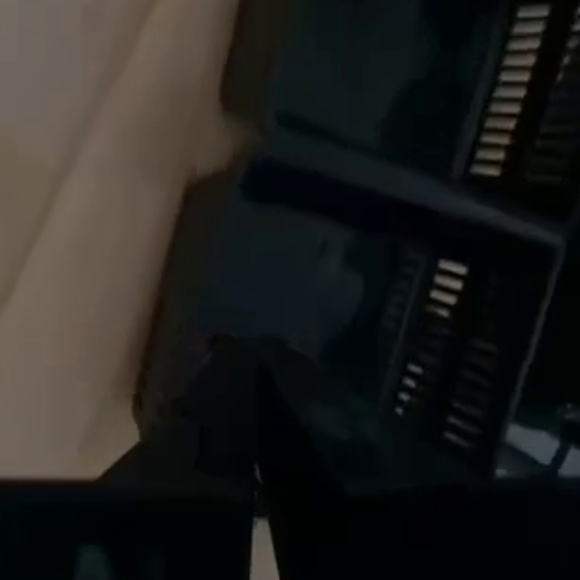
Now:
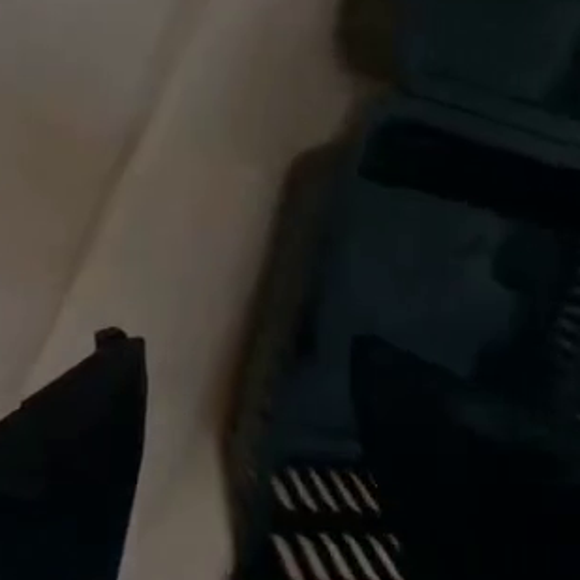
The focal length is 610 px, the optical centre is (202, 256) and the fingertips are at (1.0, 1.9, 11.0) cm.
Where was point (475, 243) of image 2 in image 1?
[324, 246]
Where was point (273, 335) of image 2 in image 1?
[176, 313]
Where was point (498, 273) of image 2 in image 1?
[339, 272]
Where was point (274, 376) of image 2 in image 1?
[177, 345]
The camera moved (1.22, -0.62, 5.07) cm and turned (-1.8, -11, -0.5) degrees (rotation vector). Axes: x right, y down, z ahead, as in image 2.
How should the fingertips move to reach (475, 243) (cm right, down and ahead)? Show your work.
In image 1: (324, 246)
Lens distortion: small, but the shift is too small to rely on once the turn is undone
Estimated depth ≈ 19.0 cm
Right of the camera = (x − centre x) × depth ÷ focal length = (475 − 202) × 19.0 ÷ 610 = 8.5 cm
Down from the camera = (y − centre y) × depth ÷ focal length = (243 − 256) × 19.0 ÷ 610 = -0.4 cm
Offset = (right, down, depth) − fingertips = (8.5, -0.4, 19.0) − (1.0, 1.9, 11.0) = (7.5, -2.3, 8.0) cm
Is that point where the fingertips would close? no
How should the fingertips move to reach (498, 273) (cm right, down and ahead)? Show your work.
In image 1: (339, 272)
Lens distortion: small, but the shift is too small to rely on once the turn is undone
Estimated depth ≈ 19.3 cm
Right of the camera = (x − centre x) × depth ÷ focal length = (498 − 202) × 19.3 ÷ 610 = 9.4 cm
Down from the camera = (y − centre y) × depth ÷ focal length = (273 − 256) × 19.3 ÷ 610 = 0.5 cm
Offset = (right, down, depth) − fingertips = (9.4, 0.5, 19.3) − (1.0, 1.9, 11.0) = (8.4, -1.4, 8.3) cm
Is that point where the fingertips would close? no
